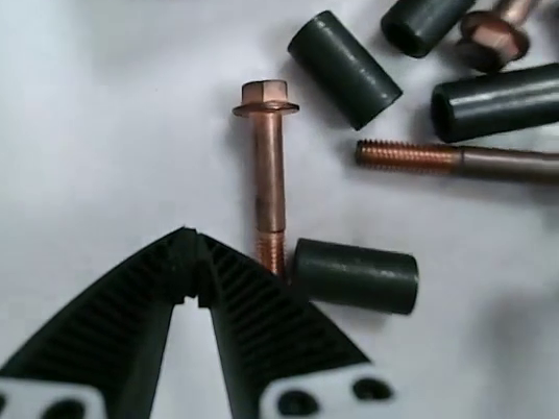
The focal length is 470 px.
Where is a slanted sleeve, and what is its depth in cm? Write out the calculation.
Position in the image: (345, 67)
Edge pixels: (305, 24), (380, 112)
Apparent size = √((380 - 305)² + (112 - 24)²) = 116 px
Actual size ≈ 3.5 cm
Depth = focal length × actual size / apparent size = 470 × 3.5 / 116 = 14.2 cm
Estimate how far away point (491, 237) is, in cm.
14.7
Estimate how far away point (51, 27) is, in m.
0.170
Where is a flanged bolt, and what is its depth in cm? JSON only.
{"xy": [270, 170], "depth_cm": 15.0}
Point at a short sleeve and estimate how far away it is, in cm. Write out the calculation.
Position in the image: (355, 276)
Edge pixels: (291, 268), (419, 286)
Apparent size = √((419 - 291)² + (286 - 268)²) = 129 px
Actual size ≈ 3.7 cm
Depth = focal length × actual size / apparent size = 470 × 3.7 / 129 = 13.5 cm
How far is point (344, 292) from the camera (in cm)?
14.1
